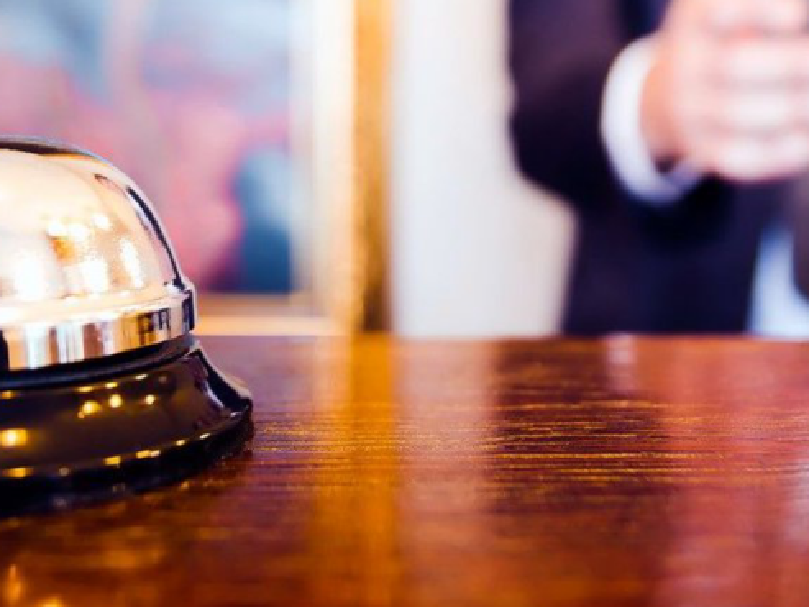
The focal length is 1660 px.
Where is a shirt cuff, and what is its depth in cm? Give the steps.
Location: (634, 136)
Endpoints: (619, 54), (655, 205)
Size in the image = √((655 − 619)² + (205 − 54)²) = 155 px
Physical size ≈ 12.2 cm
Depth = focal length × physical size / size in the image = 1660 × 12.2 / 155 = 130.7 cm
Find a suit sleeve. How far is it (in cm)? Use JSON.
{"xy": [562, 17], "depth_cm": 130.6}
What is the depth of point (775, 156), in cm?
129.3
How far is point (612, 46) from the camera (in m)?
1.30
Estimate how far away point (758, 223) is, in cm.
129.4
